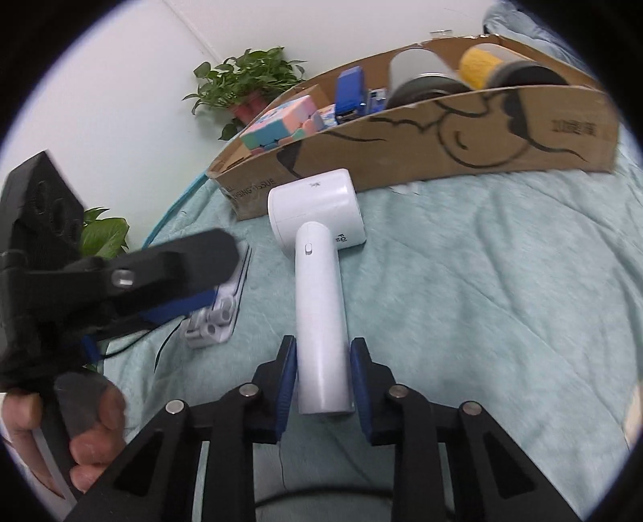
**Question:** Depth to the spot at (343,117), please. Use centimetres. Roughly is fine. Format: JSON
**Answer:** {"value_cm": 19}

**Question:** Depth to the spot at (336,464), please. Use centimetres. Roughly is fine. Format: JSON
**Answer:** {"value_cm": 10}

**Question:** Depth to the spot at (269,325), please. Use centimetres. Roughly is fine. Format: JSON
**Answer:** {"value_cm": 17}

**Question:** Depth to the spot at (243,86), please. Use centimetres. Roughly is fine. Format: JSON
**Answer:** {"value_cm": 63}

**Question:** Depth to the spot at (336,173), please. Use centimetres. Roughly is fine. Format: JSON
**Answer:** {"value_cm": 16}

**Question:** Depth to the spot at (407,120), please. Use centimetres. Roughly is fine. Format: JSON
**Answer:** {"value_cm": 13}

